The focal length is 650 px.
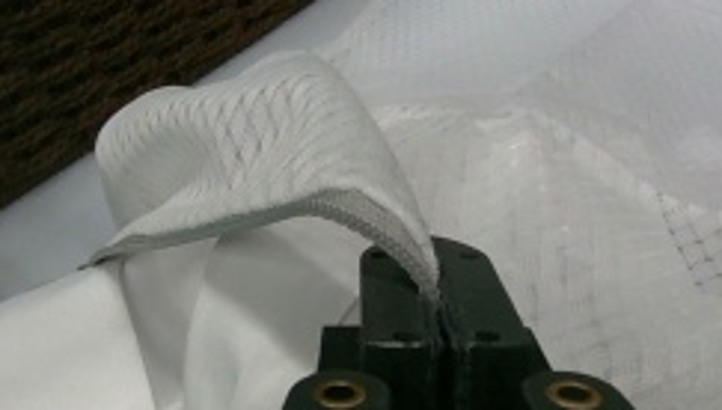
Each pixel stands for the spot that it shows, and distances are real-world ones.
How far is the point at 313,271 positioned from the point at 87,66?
0.17 meters

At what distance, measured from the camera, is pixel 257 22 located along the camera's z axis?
337 millimetres

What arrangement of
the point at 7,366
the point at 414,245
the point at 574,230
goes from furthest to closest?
1. the point at 574,230
2. the point at 7,366
3. the point at 414,245

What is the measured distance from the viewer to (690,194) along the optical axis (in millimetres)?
236

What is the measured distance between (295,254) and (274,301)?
1.4cm

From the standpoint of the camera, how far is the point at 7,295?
238 mm

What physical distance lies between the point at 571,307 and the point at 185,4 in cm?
21.5

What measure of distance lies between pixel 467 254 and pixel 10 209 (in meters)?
0.23

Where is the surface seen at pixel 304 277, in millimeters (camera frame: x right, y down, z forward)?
(-14, 18, 157)

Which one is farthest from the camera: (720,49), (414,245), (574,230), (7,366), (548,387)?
(720,49)

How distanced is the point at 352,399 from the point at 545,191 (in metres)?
0.17

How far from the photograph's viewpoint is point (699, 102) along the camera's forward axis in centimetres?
28.3

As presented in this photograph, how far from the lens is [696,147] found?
0.26 m

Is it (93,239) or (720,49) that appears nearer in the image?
(93,239)

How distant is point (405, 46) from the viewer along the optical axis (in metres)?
0.33

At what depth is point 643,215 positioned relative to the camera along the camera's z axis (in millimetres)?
227

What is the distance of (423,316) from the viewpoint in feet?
0.29

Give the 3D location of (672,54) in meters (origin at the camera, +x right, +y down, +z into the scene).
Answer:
(0.147, -0.071, 0.308)

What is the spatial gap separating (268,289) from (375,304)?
7.2 centimetres

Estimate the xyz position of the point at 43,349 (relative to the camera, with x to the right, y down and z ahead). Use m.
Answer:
(-0.084, 0.038, 0.168)

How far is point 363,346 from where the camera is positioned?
7.9cm

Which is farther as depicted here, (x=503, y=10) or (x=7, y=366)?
(x=503, y=10)
